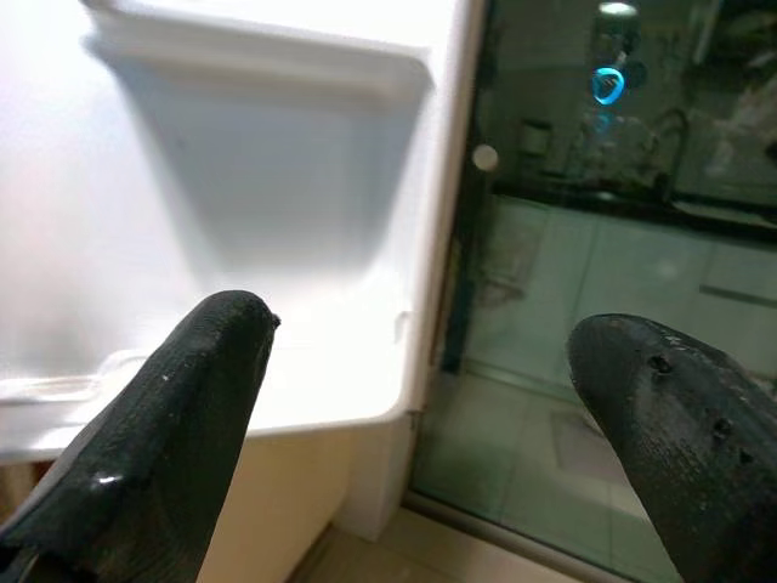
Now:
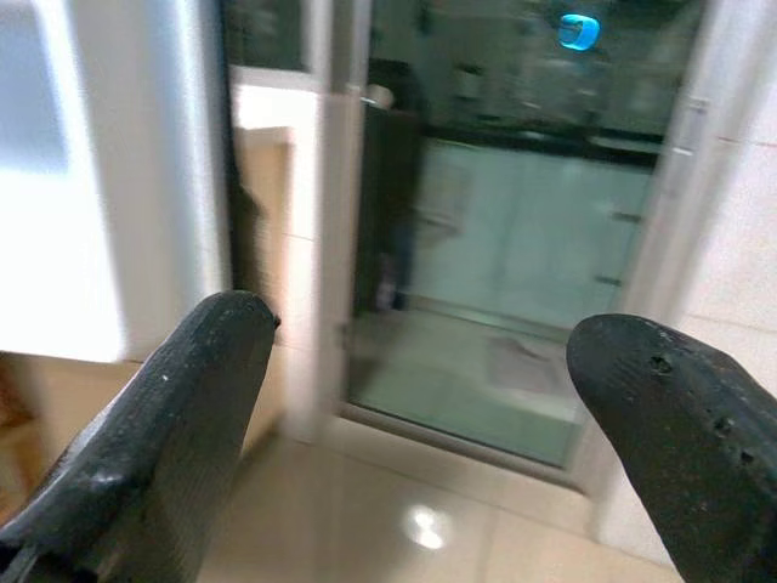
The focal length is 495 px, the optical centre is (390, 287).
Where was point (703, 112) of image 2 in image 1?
out of view
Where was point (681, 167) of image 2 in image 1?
out of view
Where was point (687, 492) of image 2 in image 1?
on the gripper
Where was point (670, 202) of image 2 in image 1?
out of view
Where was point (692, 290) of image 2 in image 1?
out of view
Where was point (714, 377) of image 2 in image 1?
on the gripper
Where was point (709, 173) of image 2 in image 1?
out of view
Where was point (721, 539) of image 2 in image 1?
on the gripper
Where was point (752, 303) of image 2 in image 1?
out of view
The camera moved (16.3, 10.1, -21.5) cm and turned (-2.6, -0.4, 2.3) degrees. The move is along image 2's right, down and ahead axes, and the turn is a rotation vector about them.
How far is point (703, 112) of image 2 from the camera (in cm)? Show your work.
In image 1: out of view, so can't triangulate
Depth ≈ 81.7 cm
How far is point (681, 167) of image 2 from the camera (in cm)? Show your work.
In image 1: out of view, so can't triangulate
Depth ≈ 85.5 cm
